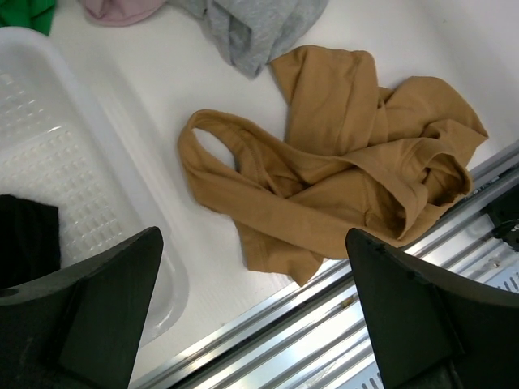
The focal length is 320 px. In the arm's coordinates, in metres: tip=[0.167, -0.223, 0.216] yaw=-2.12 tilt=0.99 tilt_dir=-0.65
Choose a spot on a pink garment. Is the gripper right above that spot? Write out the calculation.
Pink garment: at (107, 12)
Where the gripper would land: (229, 236)
Gap right in the image ≈ -0.139 m
Gap up in the image ≈ 0.241 m
Image right, in the arm's axes = (cos(yaw), sin(yaw)) = (cos(-2.12), sin(-2.12)) = (-0.522, -0.853)
Image up, in the arm's axes = (-sin(yaw), cos(yaw)) = (0.853, -0.522)
Move = gap right * image right + gap up * image up = -0.139 * (-0.522, -0.853) + 0.241 * (0.853, -0.522) = (0.278, -0.007) m
Goal = tip + move = (0.167, -0.223) + (0.278, -0.007) = (0.445, -0.230) m
Length of the move = sqrt(0.278^2 + (-0.007)^2) = 0.278 m
Lined up (within 0.02 m)? 0.278 >= 0.02, so no
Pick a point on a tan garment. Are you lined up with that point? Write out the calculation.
Tan garment: at (371, 160)
Where the gripper would land: (229, 236)
Gap right in the image ≈ 0.146 m
Gap up in the image ≈ 0.081 m
Image right, in the arm's axes = (cos(yaw), sin(yaw)) = (cos(-2.12), sin(-2.12)) = (-0.522, -0.853)
Image up, in the arm's axes = (-sin(yaw), cos(yaw)) = (0.853, -0.522)
Move = gap right * image right + gap up * image up = 0.146 * (-0.522, -0.853) + 0.081 * (0.853, -0.522) = (-0.007, -0.167) m
Goal = tip + move = (0.167, -0.223) + (-0.007, -0.167) = (0.160, -0.390) m
Length of the move = sqrt((-0.007)^2 + (-0.167)^2) = 0.167 m
Lined up (within 0.02 m)? 0.167 >= 0.02, so no
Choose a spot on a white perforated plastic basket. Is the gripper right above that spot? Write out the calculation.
White perforated plastic basket: at (66, 160)
Where the gripper would land: (229, 236)
Gap right in the image ≈ -0.175 m
Gap up in the image ≈ 0.078 m
Image right, in the arm's axes = (cos(yaw), sin(yaw)) = (cos(-2.12), sin(-2.12)) = (-0.522, -0.853)
Image up, in the arm's axes = (-sin(yaw), cos(yaw)) = (0.853, -0.522)
Move = gap right * image right + gap up * image up = -0.175 * (-0.522, -0.853) + 0.078 * (0.853, -0.522) = (0.158, 0.109) m
Goal = tip + move = (0.167, -0.223) + (0.158, 0.109) = (0.325, -0.114) m
Length of the move = sqrt(0.158^2 + 0.109^2) = 0.192 m
Lined up (within 0.02 m)? 0.192 >= 0.02, so no
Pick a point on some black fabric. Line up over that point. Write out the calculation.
Black fabric: at (29, 223)
Where the gripper would land: (229, 236)
Gap right in the image ≈ -0.188 m
Gap up in the image ≈ 0.010 m
Image right, in the arm's axes = (cos(yaw), sin(yaw)) = (cos(-2.12), sin(-2.12)) = (-0.522, -0.853)
Image up, in the arm's axes = (-sin(yaw), cos(yaw)) = (0.853, -0.522)
Move = gap right * image right + gap up * image up = -0.188 * (-0.522, -0.853) + 0.010 * (0.853, -0.522) = (0.107, 0.155) m
Goal = tip + move = (0.167, -0.223) + (0.107, 0.155) = (0.274, -0.068) m
Length of the move = sqrt(0.107^2 + 0.155^2) = 0.188 m
Already lined up (within 0.02 m)? 0.188 >= 0.02, so no
